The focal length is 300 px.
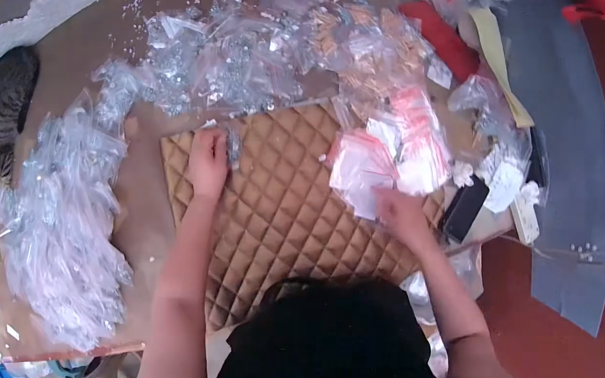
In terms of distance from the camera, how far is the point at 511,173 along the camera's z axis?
60.2 cm

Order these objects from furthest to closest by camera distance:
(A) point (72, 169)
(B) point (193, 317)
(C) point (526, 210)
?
(C) point (526, 210) > (A) point (72, 169) > (B) point (193, 317)

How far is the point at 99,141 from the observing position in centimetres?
51.8

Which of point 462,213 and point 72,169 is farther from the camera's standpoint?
point 462,213

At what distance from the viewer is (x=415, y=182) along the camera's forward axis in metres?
0.602

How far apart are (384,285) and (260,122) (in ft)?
1.366

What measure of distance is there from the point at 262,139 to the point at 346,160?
0.168m

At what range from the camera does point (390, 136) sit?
0.579 m

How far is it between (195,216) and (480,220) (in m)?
0.631

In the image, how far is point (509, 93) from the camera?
481 millimetres

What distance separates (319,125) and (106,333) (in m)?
0.713

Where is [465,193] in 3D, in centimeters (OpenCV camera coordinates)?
(37.0, 0.3, 60.4)

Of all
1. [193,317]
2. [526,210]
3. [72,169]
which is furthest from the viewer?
[526,210]

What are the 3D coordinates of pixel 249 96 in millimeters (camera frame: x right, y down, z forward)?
(-99, -175, 537)

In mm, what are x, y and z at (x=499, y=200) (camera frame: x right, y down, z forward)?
(489, 18, 623)

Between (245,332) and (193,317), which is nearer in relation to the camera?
(193,317)

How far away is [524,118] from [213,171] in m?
0.636

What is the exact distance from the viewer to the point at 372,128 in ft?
1.886

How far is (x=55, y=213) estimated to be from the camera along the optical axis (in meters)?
0.502

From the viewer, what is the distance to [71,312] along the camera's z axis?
1.602ft

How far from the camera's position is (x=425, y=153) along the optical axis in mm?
584

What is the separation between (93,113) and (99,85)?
0.067 metres

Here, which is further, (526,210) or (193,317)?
(526,210)
